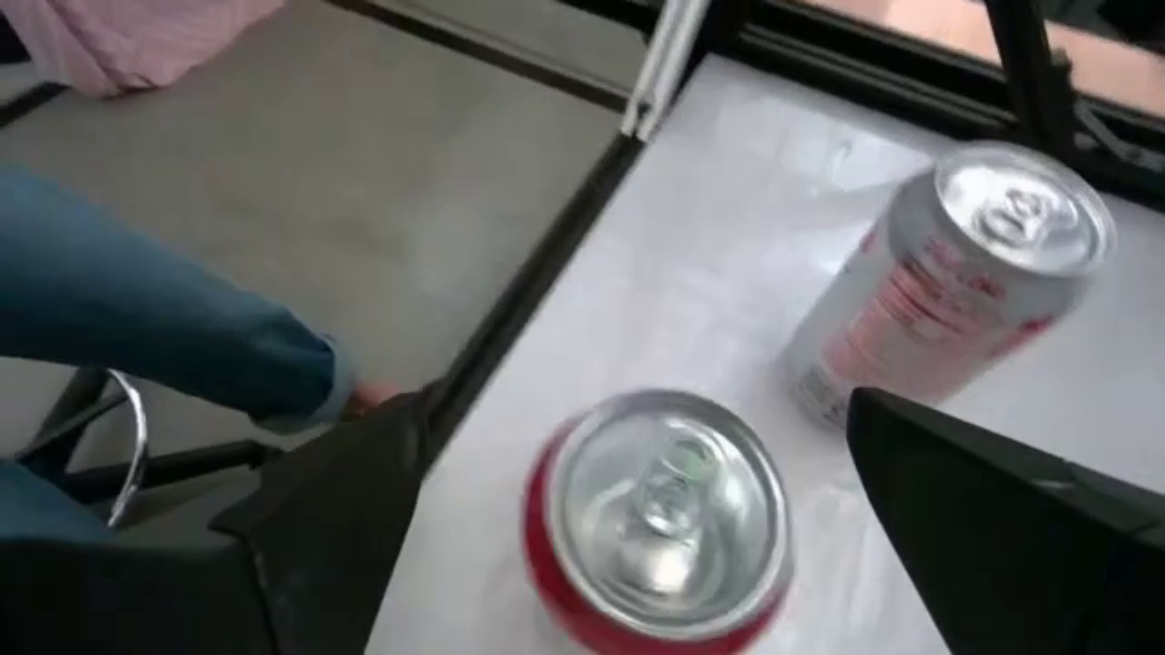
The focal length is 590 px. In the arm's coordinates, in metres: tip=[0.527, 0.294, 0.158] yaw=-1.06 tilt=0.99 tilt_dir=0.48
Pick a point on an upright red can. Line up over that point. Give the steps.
Upright red can: at (665, 519)
Spot straight below the gripper: (625, 479)
Gap right in the picture ≈ 0.009 m
Gap up in the picture ≈ -0.008 m
Picture right, in the arm's axes = (cos(yaw), sin(yaw)) = (cos(-1.06), sin(-1.06)) = (0.489, -0.872)
Picture up, in the arm's axes = (-sin(yaw), cos(yaw)) = (0.872, 0.489)
Move = gap right * picture right + gap up * picture up = 0.009 * (0.489, -0.872) + (-0.008) * (0.872, 0.489) = (-0.003, -0.012) m
New position = tip + move = (0.527, 0.294) + (-0.003, -0.012) = (0.524, 0.282) m
Length of the move = sqrt((-0.003)^2 + (-0.012)^2) = 0.012 m
Lined up to begin with (within 0.02 m)? 0.012 < 0.02, so yes
